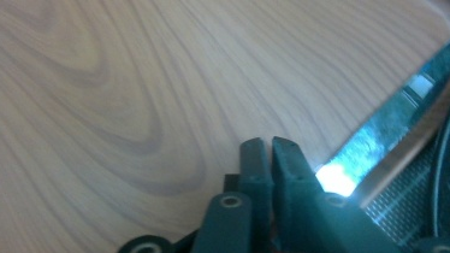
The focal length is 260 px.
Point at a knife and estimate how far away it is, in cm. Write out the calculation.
Pixel: (389, 124)
Endpoints: (383, 105), (408, 131)
Span in the image = √((408 − 383)² + (131 − 105)²) = 36 px
Real span ≈ 1.5 cm
Distance from the camera = focal length × real span ÷ span in the image = 260 × 1.5 ÷ 36 = 10.8 cm
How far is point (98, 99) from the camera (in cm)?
12.9
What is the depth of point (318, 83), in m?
0.119
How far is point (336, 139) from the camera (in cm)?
11.4
